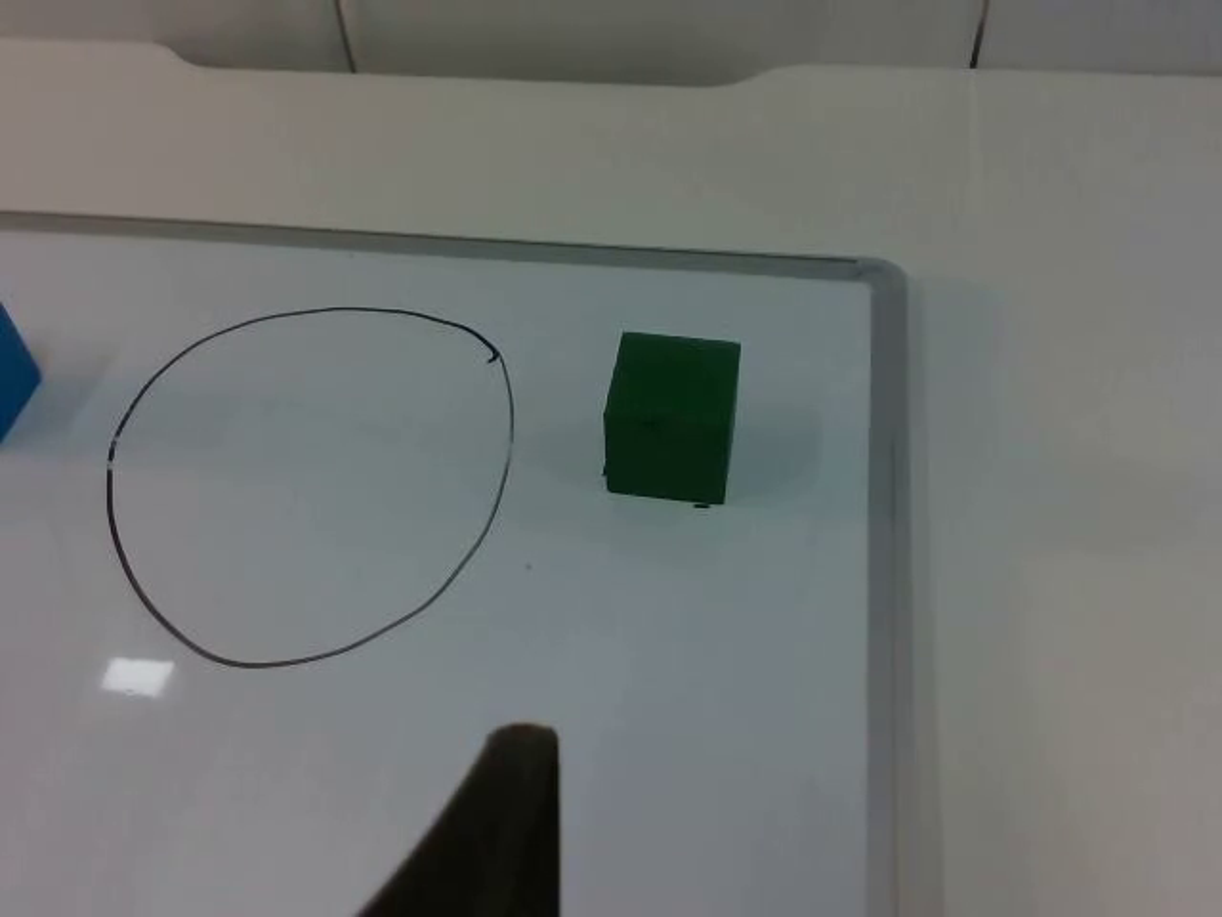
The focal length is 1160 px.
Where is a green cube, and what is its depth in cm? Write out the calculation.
Location: (673, 419)
Edges: (661, 499), (676, 336)
Size in the image = sqrt((676 - 661)^2 + (499 - 336)^2) = 164 px
Actual size: about 6.7 cm
Depth = focal length * actual size / size in the image = 1160 * 6.7 / 164 = 47.4 cm
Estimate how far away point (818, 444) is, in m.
0.50
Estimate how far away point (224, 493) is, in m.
0.50
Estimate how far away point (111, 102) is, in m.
0.72
